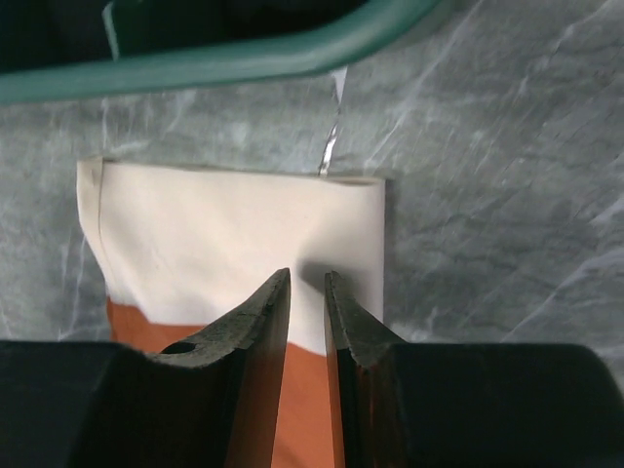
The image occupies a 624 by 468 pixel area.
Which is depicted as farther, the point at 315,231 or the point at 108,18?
the point at 315,231

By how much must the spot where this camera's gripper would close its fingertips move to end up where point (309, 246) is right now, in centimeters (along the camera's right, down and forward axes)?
(0.1, -1.3, 0.5)

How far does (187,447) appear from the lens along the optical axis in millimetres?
48

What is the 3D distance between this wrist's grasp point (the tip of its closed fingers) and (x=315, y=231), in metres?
0.019

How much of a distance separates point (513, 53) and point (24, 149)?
23.2 cm

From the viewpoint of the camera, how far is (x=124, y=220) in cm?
18.4

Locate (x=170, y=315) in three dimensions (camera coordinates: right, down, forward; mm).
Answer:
(-74, 41, 189)

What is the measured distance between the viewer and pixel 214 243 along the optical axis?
0.175 meters

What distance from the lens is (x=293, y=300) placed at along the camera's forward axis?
6.44 inches

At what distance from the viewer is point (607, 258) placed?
0.119 metres

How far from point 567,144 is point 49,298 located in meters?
0.287

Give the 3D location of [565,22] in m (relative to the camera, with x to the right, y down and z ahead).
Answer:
(0.067, -0.057, 0.103)

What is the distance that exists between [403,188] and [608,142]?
6.1 cm

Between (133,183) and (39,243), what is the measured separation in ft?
0.317

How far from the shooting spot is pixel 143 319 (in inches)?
7.71

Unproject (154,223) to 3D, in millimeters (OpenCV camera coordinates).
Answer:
(-79, -4, 182)

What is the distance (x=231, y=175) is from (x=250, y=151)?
1.4 centimetres

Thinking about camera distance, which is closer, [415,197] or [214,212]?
[415,197]

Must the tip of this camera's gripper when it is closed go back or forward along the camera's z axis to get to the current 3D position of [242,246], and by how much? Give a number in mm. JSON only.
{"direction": "forward", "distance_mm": 20}

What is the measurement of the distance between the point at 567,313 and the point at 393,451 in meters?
0.127

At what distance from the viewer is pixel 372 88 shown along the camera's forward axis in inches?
5.02

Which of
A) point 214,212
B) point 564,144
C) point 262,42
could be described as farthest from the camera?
point 214,212

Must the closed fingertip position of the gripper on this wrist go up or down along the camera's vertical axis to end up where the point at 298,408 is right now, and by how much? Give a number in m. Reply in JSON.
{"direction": "down", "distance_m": 0.066}

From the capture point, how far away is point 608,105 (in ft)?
0.348

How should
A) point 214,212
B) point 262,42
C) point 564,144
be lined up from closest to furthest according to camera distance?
1. point 262,42
2. point 564,144
3. point 214,212

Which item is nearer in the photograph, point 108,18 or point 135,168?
point 108,18

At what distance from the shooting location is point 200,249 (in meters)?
0.179
